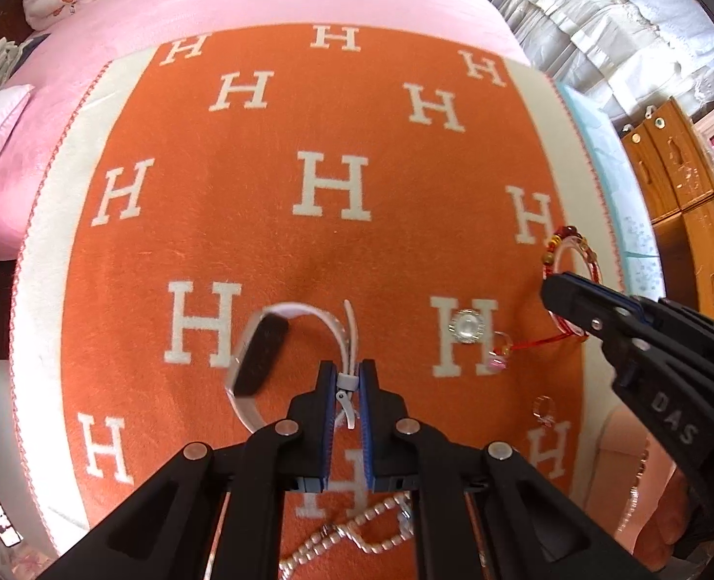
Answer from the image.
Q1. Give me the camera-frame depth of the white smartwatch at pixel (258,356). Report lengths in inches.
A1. around 5.3 inches

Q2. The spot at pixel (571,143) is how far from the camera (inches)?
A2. around 8.9 inches

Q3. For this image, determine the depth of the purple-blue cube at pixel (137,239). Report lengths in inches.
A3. not in this picture

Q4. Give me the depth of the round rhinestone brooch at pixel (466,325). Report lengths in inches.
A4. around 6.6 inches

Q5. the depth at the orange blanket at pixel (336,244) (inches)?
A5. around 6.6 inches

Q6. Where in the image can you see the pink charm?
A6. (497,360)

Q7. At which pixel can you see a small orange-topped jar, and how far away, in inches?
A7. not in view

